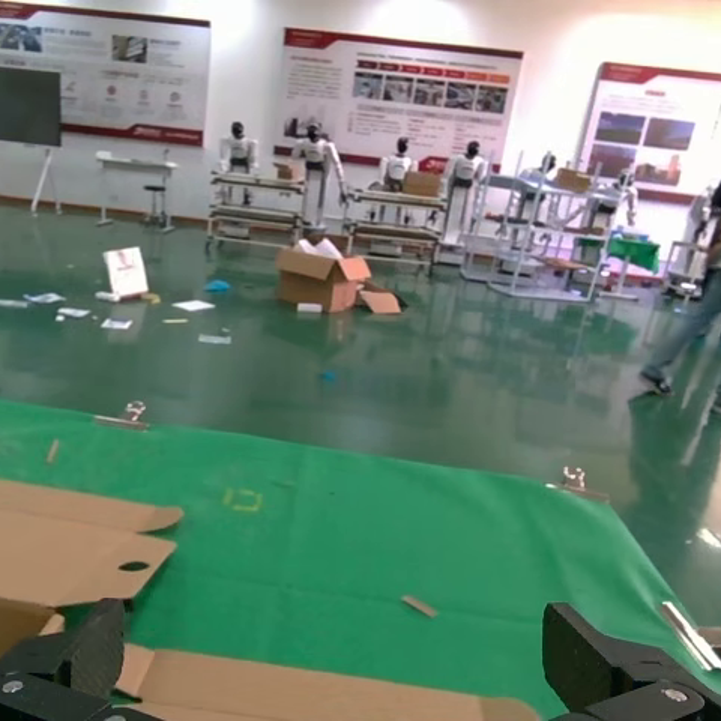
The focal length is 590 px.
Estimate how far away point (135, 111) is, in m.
5.920
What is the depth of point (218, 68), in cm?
571.8
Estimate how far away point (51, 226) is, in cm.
608.3
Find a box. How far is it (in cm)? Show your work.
Position in the image: (311, 278)
Opposite edges: (279, 276), (358, 286)
Size in pixels = √((358 - 279)² + (286 - 276)²) = 80 px
Physical size ≈ 59.1 cm
Distance from the camera = focal length · physical size / size in pixels = 590 · 59.1 / 80 = 435.9 cm
